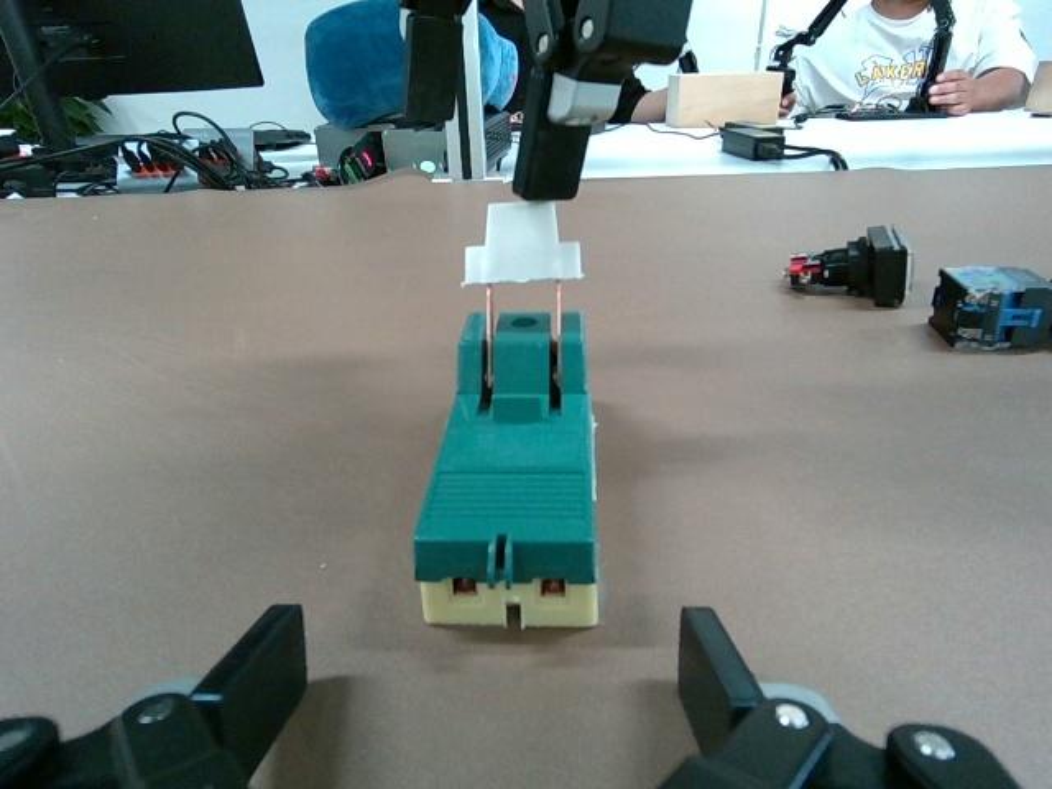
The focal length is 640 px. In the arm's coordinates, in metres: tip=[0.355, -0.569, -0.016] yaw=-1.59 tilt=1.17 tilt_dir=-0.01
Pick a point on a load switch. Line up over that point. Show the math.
Load switch: at (508, 477)
Spot straight below the gripper: (491, 642)
Offset right in the image ~ 0.006 m
Offset up in the image ~ 0.022 m
Image right, in the arm's axes = (cos(yaw), sin(yaw)) = (cos(-1.59), sin(-1.59)) = (-0.019, -1.000)
Image up, in the arm's axes = (-sin(yaw), cos(yaw)) = (1.000, -0.019)
Move = offset right * image right + offset up * image up = 0.006 * (-0.019, -1.000) + 0.022 * (1.000, -0.019) = (0.022, -0.006) m
Target = tip + move = (0.355, -0.569) + (0.022, -0.006) = (0.377, -0.575) m
Distance to move = sqrt(0.022**2 + (-0.006)**2) = 0.023 m
Lined up already (within 0.02 m)? 0.023 >= 0.02, so no
